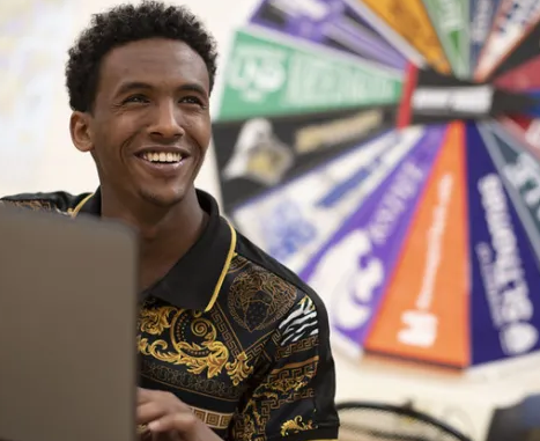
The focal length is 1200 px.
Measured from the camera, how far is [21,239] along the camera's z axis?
1165 millimetres

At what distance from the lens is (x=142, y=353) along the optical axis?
1603 mm

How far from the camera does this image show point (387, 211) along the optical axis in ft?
11.1

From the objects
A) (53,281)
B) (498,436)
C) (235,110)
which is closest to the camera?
(53,281)

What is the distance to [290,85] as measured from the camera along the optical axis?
11.7 ft

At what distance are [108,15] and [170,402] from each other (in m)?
0.70

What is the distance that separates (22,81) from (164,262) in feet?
8.61

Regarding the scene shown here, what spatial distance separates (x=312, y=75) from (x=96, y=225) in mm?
2472

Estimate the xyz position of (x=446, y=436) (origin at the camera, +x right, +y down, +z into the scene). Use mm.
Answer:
(416, 508, 2808)

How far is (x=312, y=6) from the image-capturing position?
139 inches

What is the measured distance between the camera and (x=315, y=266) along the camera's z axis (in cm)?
350

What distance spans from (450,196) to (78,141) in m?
1.62

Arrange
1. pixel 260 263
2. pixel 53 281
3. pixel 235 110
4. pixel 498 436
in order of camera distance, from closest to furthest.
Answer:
pixel 53 281, pixel 260 263, pixel 498 436, pixel 235 110

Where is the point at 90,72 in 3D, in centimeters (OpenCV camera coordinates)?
(-27, -22, 182)

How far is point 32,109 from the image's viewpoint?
4.14m

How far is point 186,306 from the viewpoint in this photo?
161 cm

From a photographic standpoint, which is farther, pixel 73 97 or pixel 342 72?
pixel 342 72

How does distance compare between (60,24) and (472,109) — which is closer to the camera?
(472,109)

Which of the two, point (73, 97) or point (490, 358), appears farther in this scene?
point (490, 358)

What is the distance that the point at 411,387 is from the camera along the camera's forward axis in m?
3.33

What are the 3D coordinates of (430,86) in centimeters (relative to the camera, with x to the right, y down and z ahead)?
(45, -38, 335)

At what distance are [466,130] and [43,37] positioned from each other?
161cm

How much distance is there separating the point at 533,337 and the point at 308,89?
99cm
